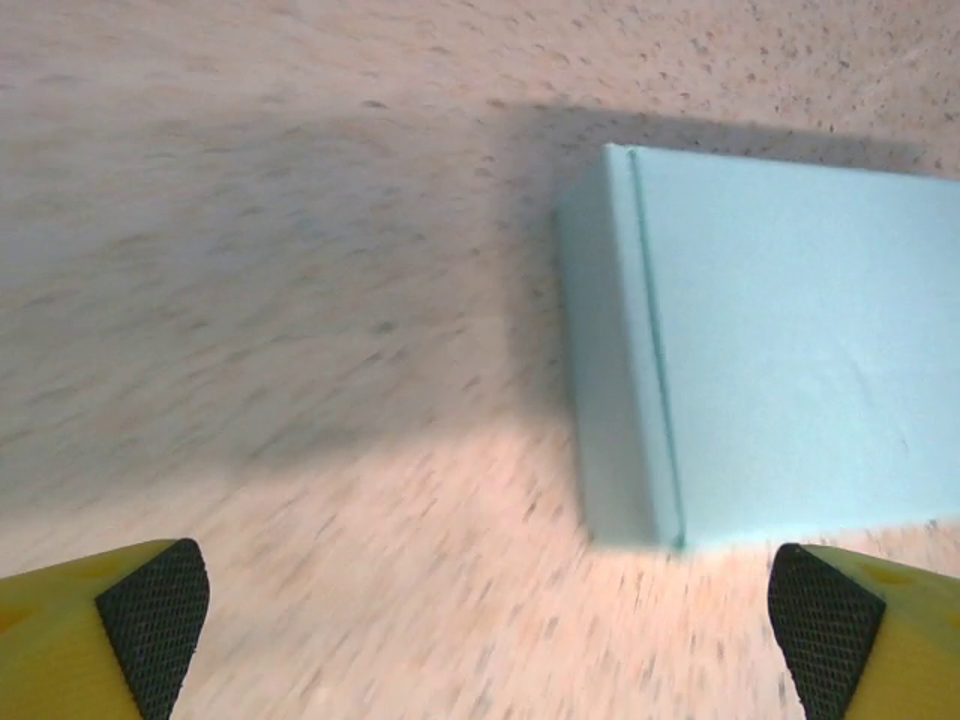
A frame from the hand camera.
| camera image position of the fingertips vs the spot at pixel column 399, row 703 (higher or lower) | higher |
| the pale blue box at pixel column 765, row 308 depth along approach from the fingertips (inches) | 3.0 |
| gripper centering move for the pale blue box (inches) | right: 2.8 and up: 0.6 |
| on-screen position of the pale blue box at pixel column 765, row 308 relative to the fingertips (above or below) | above |
